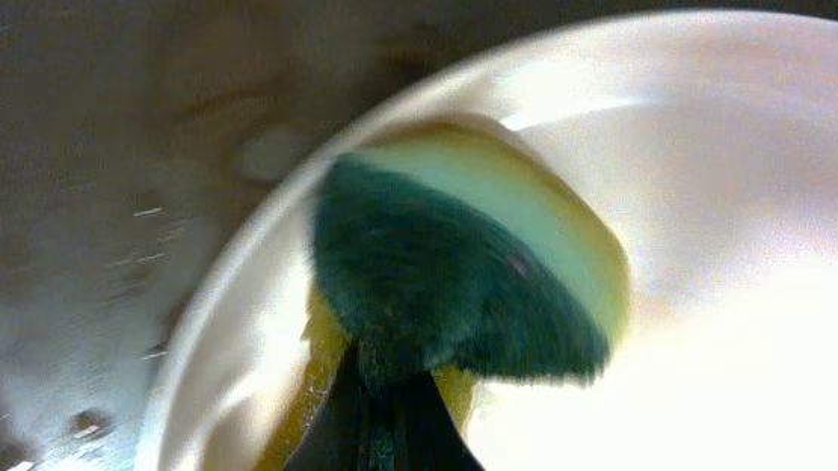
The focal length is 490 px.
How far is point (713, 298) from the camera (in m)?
0.10
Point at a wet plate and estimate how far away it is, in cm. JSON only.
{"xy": [690, 110], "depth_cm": 9.2}
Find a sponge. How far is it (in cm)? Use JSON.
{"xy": [471, 267], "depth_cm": 8.7}
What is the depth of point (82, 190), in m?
0.10
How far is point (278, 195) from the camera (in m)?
0.10
